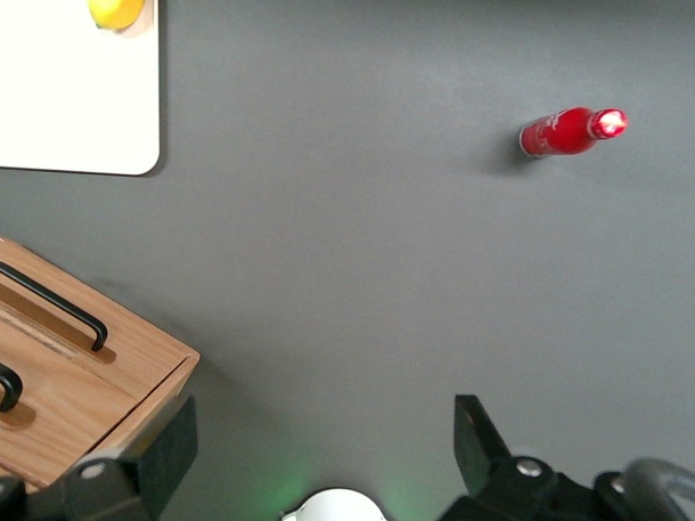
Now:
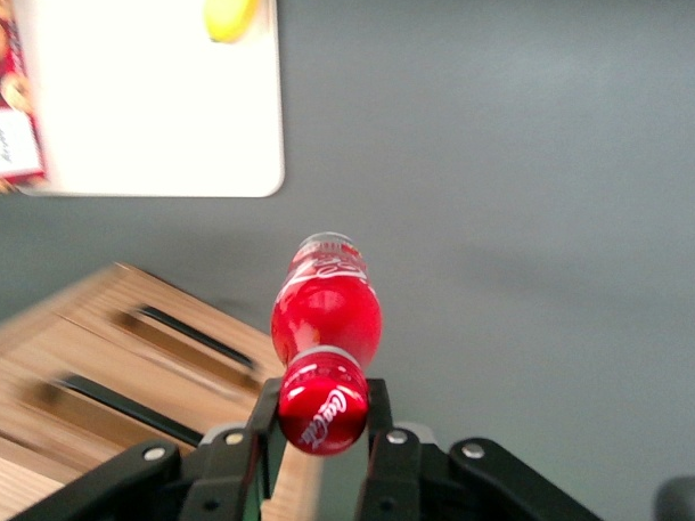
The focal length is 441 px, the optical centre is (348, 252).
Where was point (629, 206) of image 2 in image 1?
[487, 201]
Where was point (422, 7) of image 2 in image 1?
[290, 11]
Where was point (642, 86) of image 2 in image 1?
[487, 90]
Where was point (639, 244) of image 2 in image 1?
[499, 239]
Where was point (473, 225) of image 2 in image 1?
[341, 212]
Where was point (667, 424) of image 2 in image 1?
[543, 430]
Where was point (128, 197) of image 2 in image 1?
[11, 170]
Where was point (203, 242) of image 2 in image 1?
[82, 218]
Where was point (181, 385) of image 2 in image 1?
[12, 336]
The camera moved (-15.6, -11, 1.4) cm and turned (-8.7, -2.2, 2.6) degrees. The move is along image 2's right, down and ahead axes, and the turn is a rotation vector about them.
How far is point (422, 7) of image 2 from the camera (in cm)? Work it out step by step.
Match in image 1: (290, 11)
Lens distortion: small
With the camera's turn undone = (290, 11) rotated by (8.7, 2.2, -2.6) degrees = (289, -80)
Shift in x = 289 - 422 = -133 px
Pixels from centre = 289 - 348 = -59 px
Depth = (focal length * move right - pixels from centre * move ahead) / shift = (441 * (-15.6) - (-59) * 1.4) / (-133) = (-6879.6 - (-82.6)) / (-133) = -6797 / (-133) = 51.1 cm
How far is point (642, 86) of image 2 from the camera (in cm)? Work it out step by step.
Match in image 1: (487, 90)
Lens distortion: small
With the camera's turn undone = (487, 90) rotated by (8.7, 2.2, -2.6) degrees = (507, -1)
Shift in x = 507 - 642 = -135 px
Pixels from centre = 507 - 348 = 159 px
Depth = (focal length * move right - pixels from centre * move ahead) / shift = (441 * (-15.6) - 159 * 1.4) / (-135) = (-6879.6 - 222.6) / (-135) = -7102.2 / (-135) = 52.6 cm
